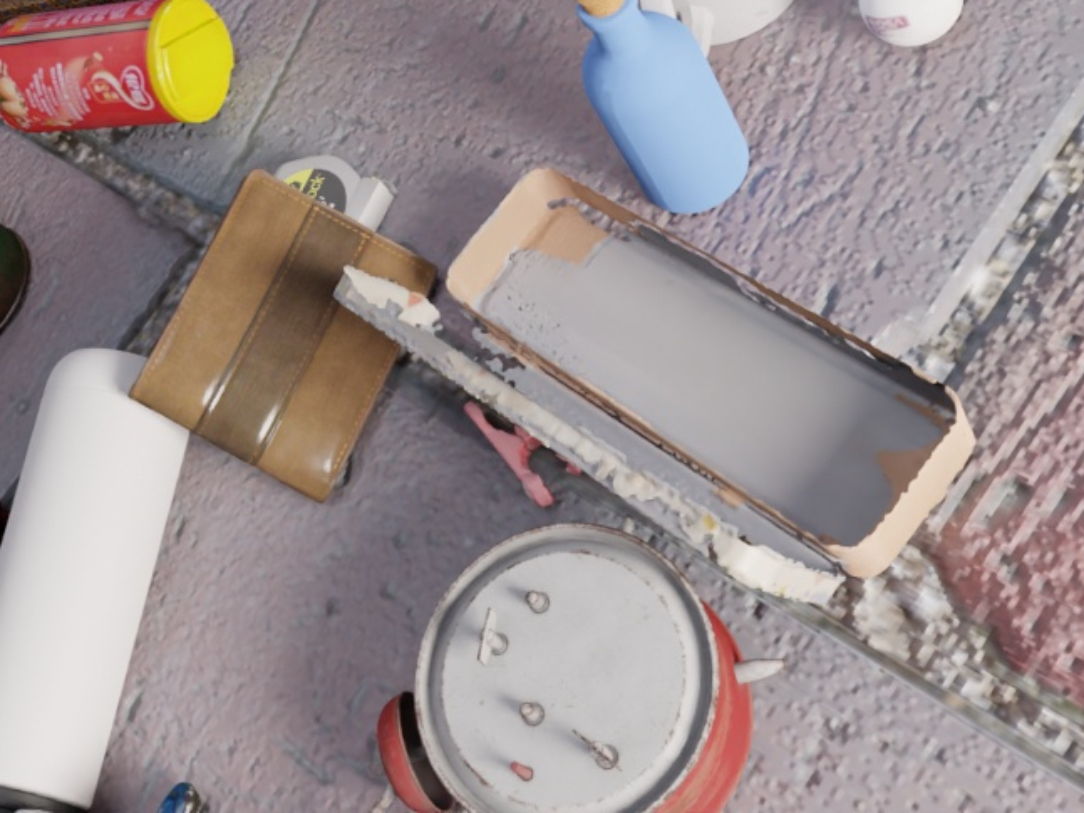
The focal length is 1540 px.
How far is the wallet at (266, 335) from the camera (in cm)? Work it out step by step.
Endpoints: (354, 219), (228, 454)
Physical size ~ 11.7 cm
Size in pixels = sqrt((354 - 228)**2 + (454 - 219)**2) = 267 px
Distance = focal length * physical size / size in pixels = 1540 * 11.7 / 267 = 67.5 cm
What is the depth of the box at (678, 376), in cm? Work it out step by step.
Endpoints: (463, 246), (937, 506)
Physical size ~ 20.4 cm
Size in pixels = sqrt((937 - 463)**2 + (506 - 246)**2) = 541 px
Distance = focal length * physical size / size in pixels = 1540 * 20.4 / 541 = 58.1 cm
